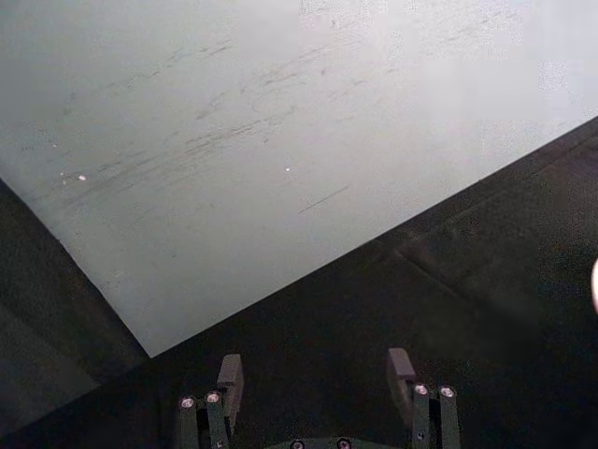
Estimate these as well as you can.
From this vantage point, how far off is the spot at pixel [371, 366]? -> about 30.7 centimeters
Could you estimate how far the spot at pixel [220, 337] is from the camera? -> about 39.5 centimeters
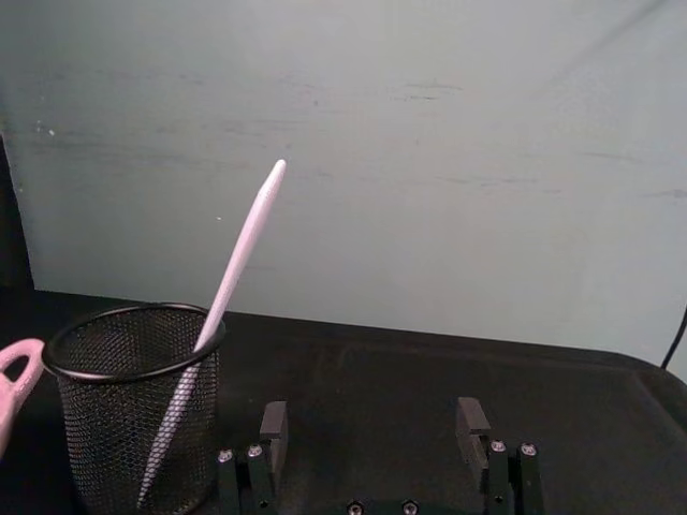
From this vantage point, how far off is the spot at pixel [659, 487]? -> about 30.1 centimeters
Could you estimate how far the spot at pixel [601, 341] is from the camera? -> about 77.0 centimeters
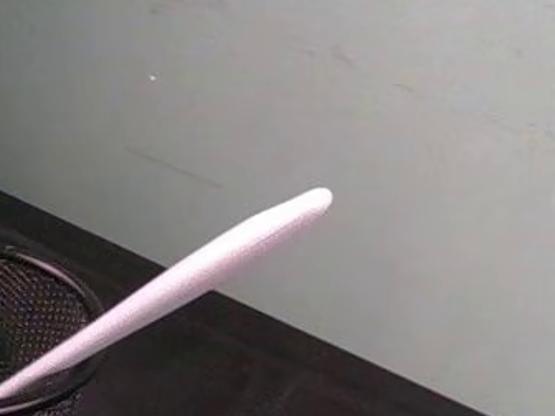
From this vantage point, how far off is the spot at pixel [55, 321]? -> about 22.9 centimeters
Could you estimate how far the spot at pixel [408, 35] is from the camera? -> about 65.8 centimeters
